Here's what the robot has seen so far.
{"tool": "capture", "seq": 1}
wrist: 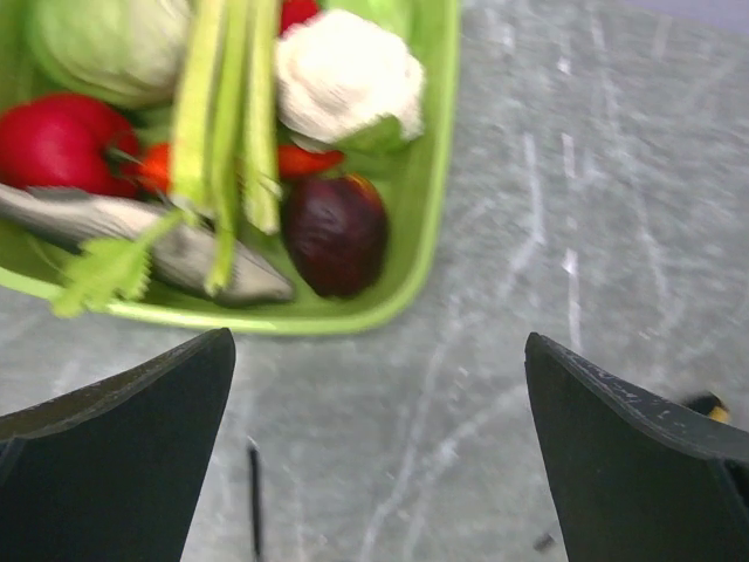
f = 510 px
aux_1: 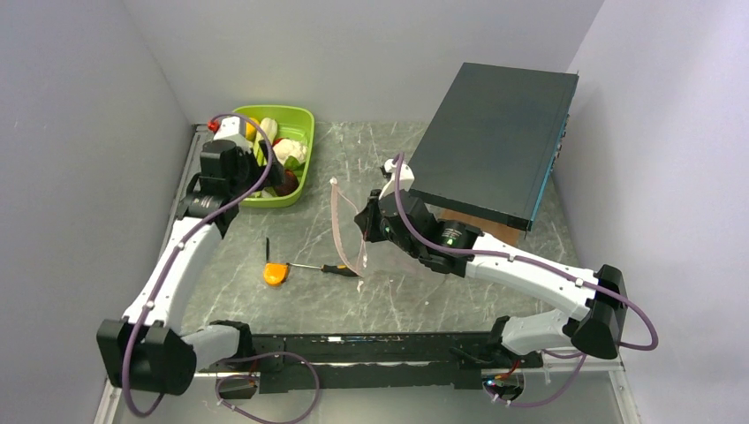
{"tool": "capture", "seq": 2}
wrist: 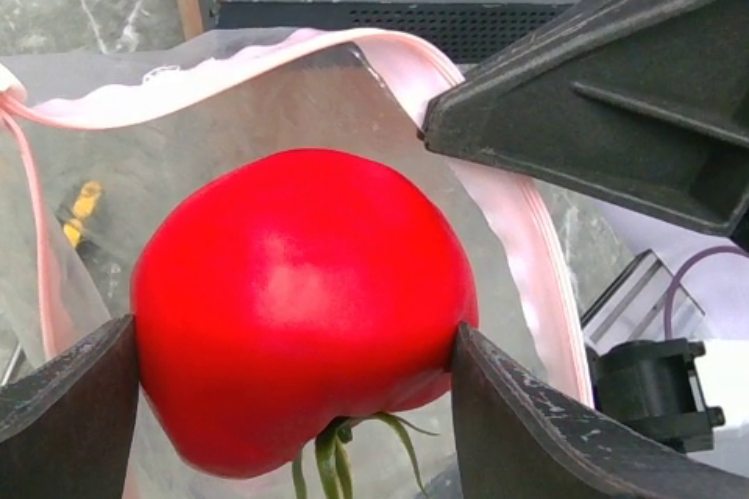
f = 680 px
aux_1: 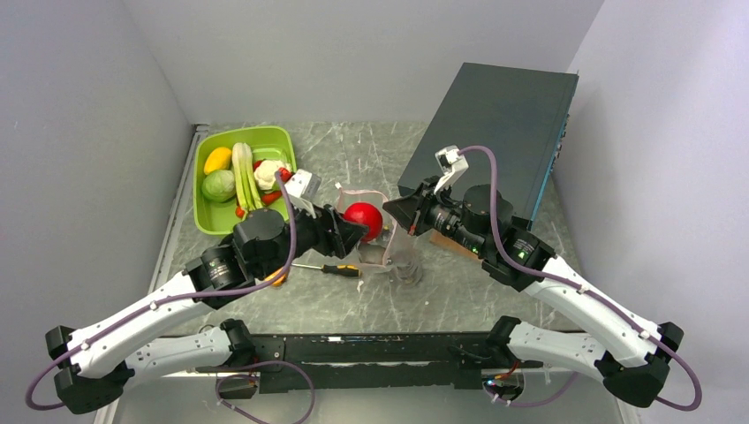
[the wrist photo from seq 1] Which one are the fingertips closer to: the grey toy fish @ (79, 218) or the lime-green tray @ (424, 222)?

the lime-green tray

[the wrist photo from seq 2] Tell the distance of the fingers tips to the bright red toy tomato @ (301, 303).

24 mm

